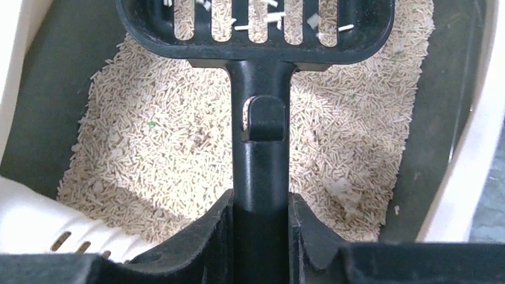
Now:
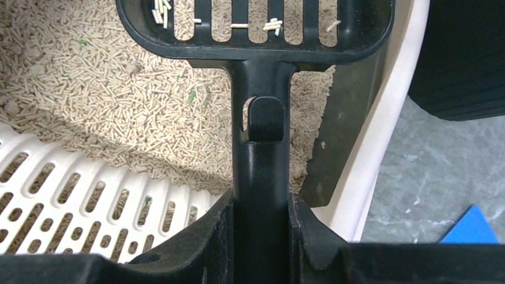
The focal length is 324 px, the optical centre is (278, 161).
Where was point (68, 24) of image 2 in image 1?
[141, 108]
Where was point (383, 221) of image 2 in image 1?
out of view
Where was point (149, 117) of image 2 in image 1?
[208, 189]
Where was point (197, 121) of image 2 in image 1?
hidden
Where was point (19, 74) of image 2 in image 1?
[104, 158]
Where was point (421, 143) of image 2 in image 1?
out of view
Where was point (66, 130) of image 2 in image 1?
[138, 205]
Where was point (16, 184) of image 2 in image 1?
hidden
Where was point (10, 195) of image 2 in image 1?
hidden
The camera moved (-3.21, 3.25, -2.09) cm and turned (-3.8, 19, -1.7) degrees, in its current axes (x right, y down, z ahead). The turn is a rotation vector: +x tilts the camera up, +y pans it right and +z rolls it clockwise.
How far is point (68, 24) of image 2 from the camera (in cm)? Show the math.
Same point in image 1: (141, 108)
Lens distortion: small
With the camera's turn undone = (141, 108) rotated by (3.8, -19, 1.7) degrees = (-14, 63)
Shift in x = -14 - 68 = -82 px
Pixels from centre = -14 - 278 = -292 px
Depth = (focal length * move right - pixels from centre * move ahead) / shift = (324 * (-3.21) - (-292) * (-2.09)) / (-82) = (-1040.04 - 610.28) / (-82) = -1650.32 / (-82) = 20.1 cm
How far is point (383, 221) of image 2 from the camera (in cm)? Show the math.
Same point in image 1: out of view, so can't triangulate
Depth by eye: about 30.7 cm
